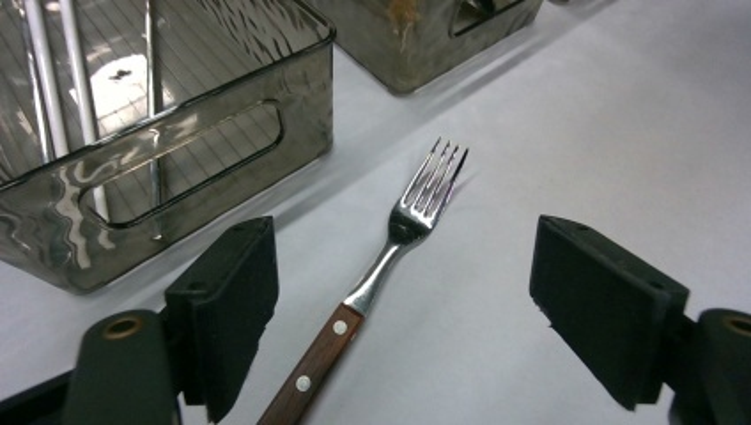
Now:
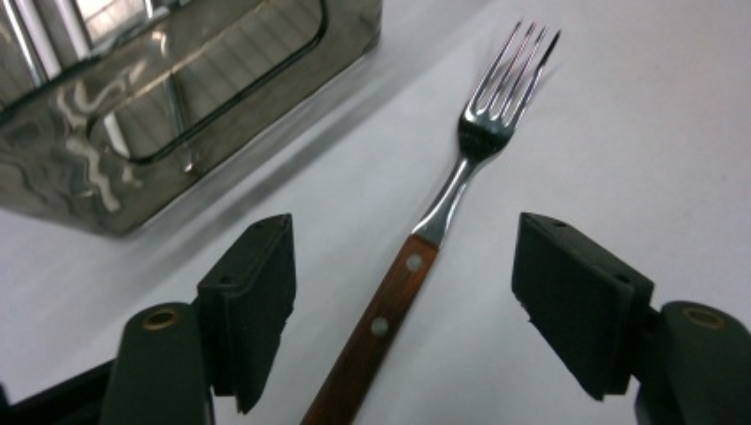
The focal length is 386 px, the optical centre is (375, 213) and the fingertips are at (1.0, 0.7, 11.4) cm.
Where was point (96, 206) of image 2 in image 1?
[70, 263]
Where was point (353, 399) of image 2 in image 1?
out of view
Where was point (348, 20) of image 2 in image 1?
[304, 130]
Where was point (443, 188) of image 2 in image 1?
[373, 266]
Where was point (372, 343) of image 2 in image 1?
[297, 397]
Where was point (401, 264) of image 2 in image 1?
[328, 330]
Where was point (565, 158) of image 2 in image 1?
[478, 247]
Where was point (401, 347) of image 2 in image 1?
[323, 408]
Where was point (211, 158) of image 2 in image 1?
[179, 230]
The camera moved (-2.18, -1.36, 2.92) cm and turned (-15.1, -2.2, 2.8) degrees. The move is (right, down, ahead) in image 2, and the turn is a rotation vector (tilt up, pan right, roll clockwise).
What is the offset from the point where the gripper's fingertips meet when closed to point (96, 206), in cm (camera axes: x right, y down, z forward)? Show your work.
Same point in image 1: (70, 263)
Lens distortion: small
With the camera's turn undone = (70, 263) rotated by (15.1, 2.2, -2.8) degrees = (95, 175)
Shift in y = 175 - 206 = -31 px
Pixels from centre = 175 - 213 = -38 px
Depth = (focal length * move down - pixels from centre * move ahead) / shift = (386 * (-1.36) - (-38) * 2.92) / (-31) = (-524.96 - (-110.96)) / (-31) = -414 / (-31) = 13.4 cm
Right of the camera = (x - centre x) * depth / focal length = (96 - 375) * 13.4 / 386 = -9.7 cm
Down from the camera = (y - centre y) * depth / focal length = (206 - 213) * 13.4 / 386 = -0.2 cm
Offset = (right, down, depth) - fingertips = (-9.7, -0.2, 13.4) - (1.0, 0.7, 11.4) = (-10.7, -0.9, 2.0) cm
Between the fingers? no
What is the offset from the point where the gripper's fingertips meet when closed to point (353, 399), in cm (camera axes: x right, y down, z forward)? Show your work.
Same point in image 1: out of view, so can't triangulate
Estimated depth: about 13.5 cm
Right of the camera = (x - centre x) * depth / focal length = (353 - 375) * 13.5 / 386 = -0.8 cm
Down from the camera = (y - centre y) * depth / focal length = (399 - 213) * 13.5 / 386 = 6.5 cm
Offset = (right, down, depth) - fingertips = (-0.8, 6.5, 13.5) - (1.0, 0.7, 11.4) = (-1.8, 5.8, 2.1) cm
Between the fingers? no
